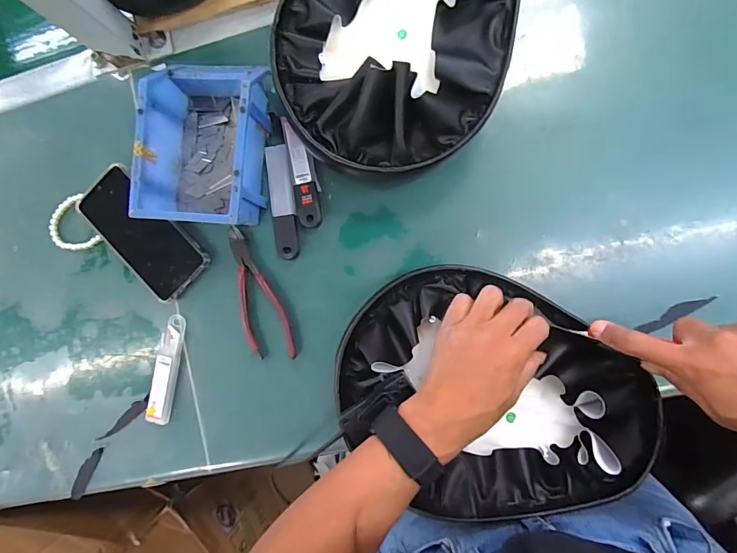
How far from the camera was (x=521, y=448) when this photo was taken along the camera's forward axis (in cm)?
37.4

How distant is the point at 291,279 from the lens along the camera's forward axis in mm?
468

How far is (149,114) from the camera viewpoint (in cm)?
42.2

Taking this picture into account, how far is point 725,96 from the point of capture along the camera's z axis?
1.374ft

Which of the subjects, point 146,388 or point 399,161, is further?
point 146,388

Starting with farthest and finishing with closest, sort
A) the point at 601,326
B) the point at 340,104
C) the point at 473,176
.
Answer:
the point at 473,176
the point at 340,104
the point at 601,326

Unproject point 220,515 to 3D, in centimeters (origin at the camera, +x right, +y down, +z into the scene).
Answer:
(-26.3, 42.5, 73.1)

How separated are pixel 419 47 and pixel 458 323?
10.55 inches

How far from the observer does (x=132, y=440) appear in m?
0.49

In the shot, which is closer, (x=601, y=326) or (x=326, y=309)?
(x=601, y=326)

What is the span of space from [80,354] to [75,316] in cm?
4.8

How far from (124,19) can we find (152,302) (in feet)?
1.07

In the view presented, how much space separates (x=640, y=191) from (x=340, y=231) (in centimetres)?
31.7

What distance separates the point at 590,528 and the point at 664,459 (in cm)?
58.5

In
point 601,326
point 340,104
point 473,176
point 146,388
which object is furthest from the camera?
point 146,388

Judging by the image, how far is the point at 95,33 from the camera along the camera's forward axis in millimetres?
431

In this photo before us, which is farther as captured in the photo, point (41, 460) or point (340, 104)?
point (41, 460)

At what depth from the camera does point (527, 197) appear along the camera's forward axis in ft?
1.45

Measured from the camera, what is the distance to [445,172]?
44.8 centimetres

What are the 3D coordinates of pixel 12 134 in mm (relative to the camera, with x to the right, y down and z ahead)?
(-446, -177, 512)

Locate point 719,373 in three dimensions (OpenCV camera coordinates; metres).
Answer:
(0.216, 0.060, 0.255)

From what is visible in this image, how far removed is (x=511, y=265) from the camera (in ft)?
1.46

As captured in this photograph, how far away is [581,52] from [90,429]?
0.71 m
